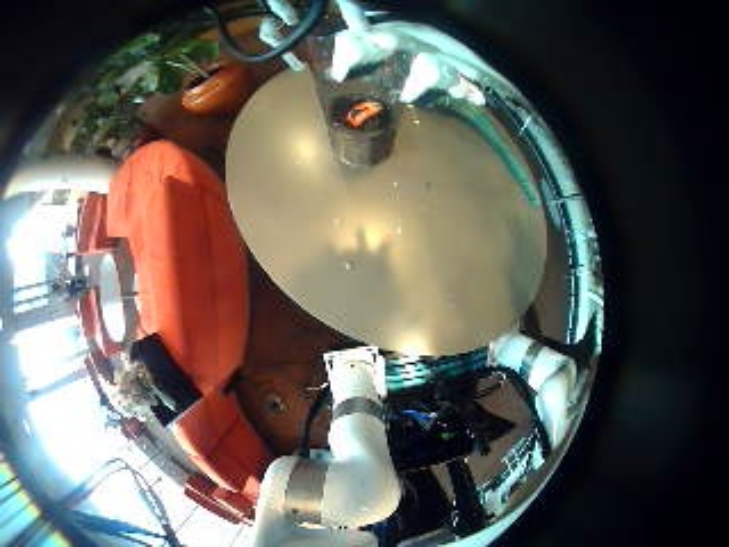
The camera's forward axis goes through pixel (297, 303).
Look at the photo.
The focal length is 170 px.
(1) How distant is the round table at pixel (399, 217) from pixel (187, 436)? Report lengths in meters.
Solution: 1.473 meters.
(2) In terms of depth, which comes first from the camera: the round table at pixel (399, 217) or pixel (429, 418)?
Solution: The round table at pixel (399, 217).
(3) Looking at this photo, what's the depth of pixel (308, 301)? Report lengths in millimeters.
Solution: 320 millimeters.
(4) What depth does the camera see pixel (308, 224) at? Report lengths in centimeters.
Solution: 29.5 centimeters.
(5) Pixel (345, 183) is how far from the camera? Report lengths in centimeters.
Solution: 26.3 centimeters.
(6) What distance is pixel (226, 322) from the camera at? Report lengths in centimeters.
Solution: 90.7 centimeters.
